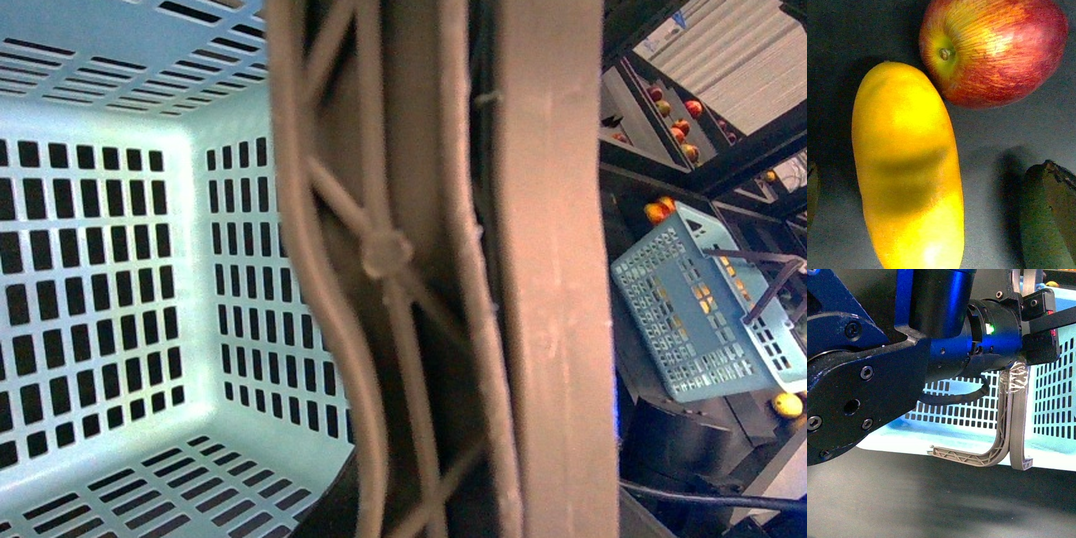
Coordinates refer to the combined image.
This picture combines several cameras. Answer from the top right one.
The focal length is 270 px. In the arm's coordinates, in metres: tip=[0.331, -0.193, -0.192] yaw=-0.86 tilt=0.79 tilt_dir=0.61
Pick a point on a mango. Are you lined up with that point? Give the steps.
Mango: pixel (907, 167)
Where the gripper would land if lowered vertically: (916, 170)
Error right in the picture ≈ -0.004 m
Error up in the picture ≈ 0.002 m
Picture right, in the arm's axes = (cos(yaw), sin(yaw)) = (cos(-0.86), sin(-0.86)) = (0.652, -0.758)
Picture up, in the arm's axes = (-sin(yaw), cos(yaw)) = (0.758, 0.652)
Move = error right * picture right + error up * picture up = -0.004 * (0.652, -0.758) + 0.002 * (0.758, 0.652) = (-0.001, 0.004) m
New position = tip + move = (0.331, -0.193) + (-0.001, 0.004) = (0.330, -0.189) m
Length of the move = sqrt((-0.001)^2 + 0.004^2) = 0.004 m
Lined up (within 0.02 m)? 0.004 < 0.02, so yes
